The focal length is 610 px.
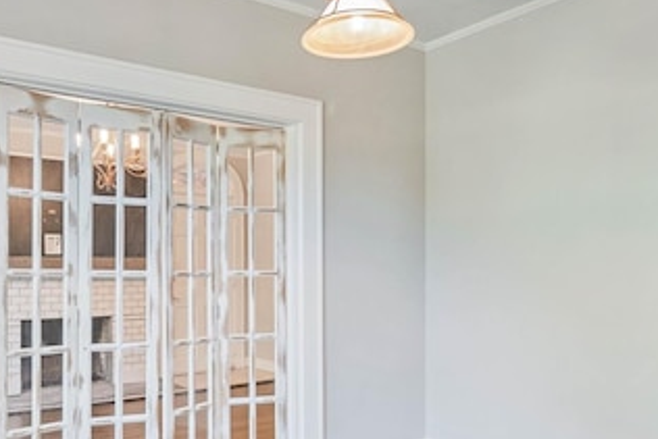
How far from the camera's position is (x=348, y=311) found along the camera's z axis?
3726 millimetres

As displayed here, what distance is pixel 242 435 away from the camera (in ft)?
12.0

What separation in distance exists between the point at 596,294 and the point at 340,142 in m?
1.66

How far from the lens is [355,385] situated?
12.2 feet

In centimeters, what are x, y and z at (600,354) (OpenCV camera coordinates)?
(141, 73, 327)

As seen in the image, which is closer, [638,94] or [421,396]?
[638,94]

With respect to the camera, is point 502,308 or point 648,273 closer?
point 648,273

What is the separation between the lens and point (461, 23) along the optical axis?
13.0ft

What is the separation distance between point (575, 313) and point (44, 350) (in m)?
2.75

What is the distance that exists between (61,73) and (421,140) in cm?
236

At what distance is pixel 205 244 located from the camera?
3314 mm

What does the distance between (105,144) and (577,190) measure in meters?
2.49

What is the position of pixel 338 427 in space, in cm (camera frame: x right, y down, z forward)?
(5, 128, 360)

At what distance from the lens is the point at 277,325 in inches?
138

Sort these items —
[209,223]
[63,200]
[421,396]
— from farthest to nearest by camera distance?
[421,396] > [209,223] > [63,200]

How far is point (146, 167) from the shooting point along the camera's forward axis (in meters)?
3.12

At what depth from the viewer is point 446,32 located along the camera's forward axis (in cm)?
410

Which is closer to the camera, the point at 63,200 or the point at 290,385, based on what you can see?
the point at 63,200

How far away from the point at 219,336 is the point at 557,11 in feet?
8.43

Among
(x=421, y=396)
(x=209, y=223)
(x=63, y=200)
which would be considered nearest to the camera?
(x=63, y=200)

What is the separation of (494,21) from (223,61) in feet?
5.47

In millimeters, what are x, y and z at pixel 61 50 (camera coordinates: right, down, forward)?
(-1215, -749, 2763)

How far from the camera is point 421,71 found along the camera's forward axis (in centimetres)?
431
